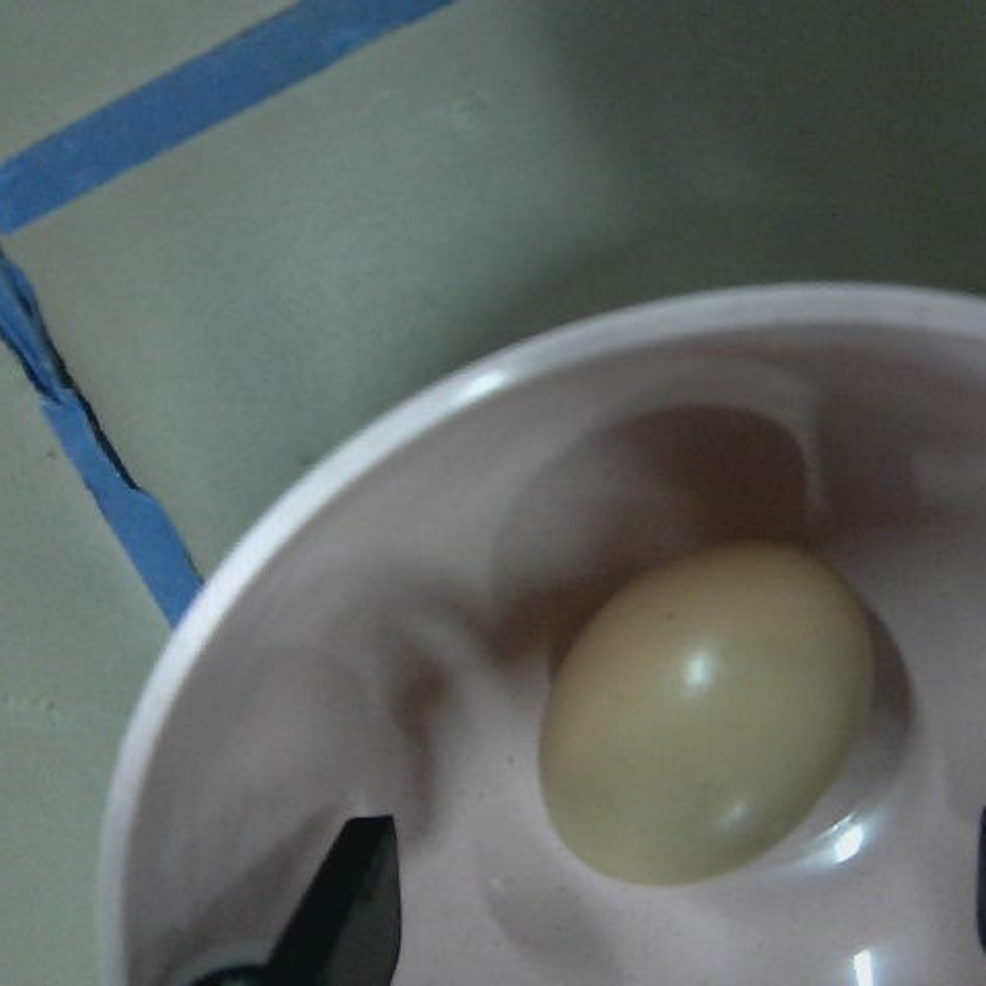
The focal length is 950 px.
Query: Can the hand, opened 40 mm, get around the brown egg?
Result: no
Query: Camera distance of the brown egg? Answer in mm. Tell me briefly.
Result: 131 mm from the camera.
